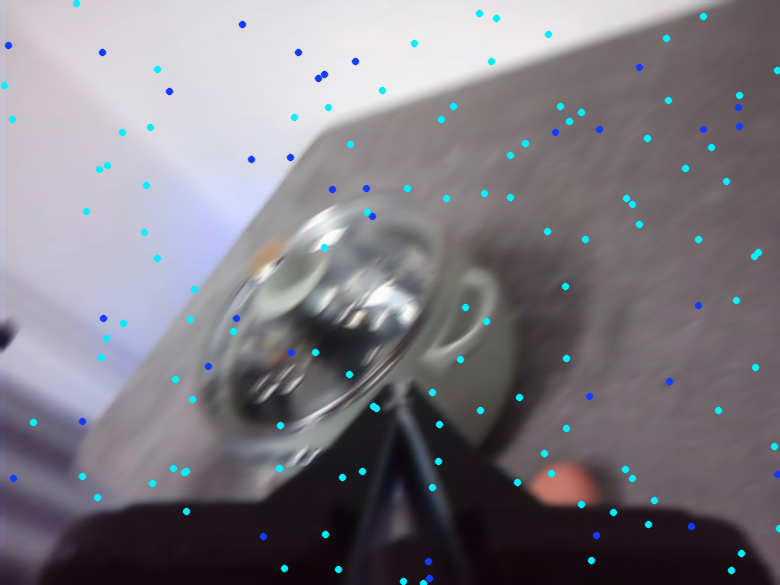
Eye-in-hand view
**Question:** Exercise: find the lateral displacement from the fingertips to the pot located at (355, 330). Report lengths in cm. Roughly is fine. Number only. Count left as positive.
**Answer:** 4

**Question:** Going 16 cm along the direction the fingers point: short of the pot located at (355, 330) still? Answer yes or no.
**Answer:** Yes.

